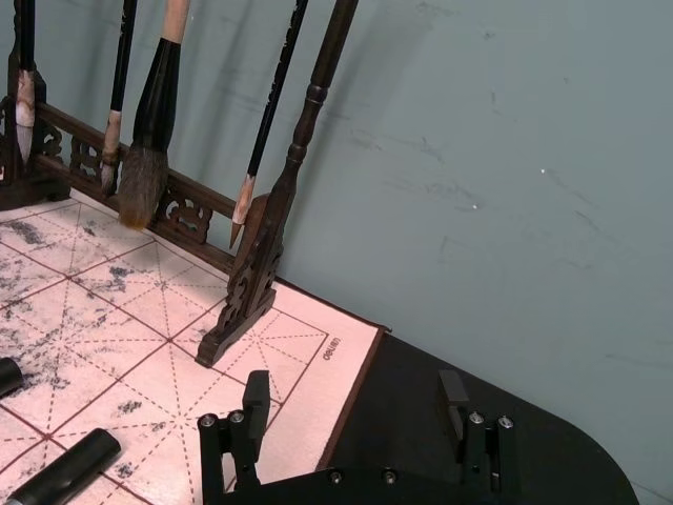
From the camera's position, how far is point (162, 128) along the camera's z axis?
0.29 metres

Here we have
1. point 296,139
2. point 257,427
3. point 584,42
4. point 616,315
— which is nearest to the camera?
point 257,427

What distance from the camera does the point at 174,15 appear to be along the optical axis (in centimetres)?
25.5

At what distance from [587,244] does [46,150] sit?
1.644ft

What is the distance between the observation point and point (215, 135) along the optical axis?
1.373 ft

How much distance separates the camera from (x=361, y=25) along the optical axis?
34.9 cm

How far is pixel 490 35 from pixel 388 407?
30.8 centimetres

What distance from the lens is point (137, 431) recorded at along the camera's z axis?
0.24 meters

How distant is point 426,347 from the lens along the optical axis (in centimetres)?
43.2

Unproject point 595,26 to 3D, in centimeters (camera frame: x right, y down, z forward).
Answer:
(19.7, -17.0, 30.9)

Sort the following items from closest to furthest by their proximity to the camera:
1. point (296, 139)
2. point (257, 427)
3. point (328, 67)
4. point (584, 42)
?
point (257, 427), point (328, 67), point (296, 139), point (584, 42)

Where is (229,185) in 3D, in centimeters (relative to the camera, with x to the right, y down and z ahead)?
(-10.9, -7.0, 43.3)

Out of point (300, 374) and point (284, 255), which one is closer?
point (300, 374)

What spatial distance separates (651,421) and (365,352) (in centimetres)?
29.0

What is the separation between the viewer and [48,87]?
0.45m

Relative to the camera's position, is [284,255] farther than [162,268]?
Yes

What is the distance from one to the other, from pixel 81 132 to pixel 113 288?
0.13m

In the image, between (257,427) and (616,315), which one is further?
(616,315)

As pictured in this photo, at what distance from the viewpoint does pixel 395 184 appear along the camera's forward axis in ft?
1.27

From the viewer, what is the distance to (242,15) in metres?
0.37

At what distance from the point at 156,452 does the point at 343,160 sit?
278mm

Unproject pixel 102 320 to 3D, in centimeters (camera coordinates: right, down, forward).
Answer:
(-17.2, 5.0, 30.5)

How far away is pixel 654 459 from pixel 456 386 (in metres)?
0.41
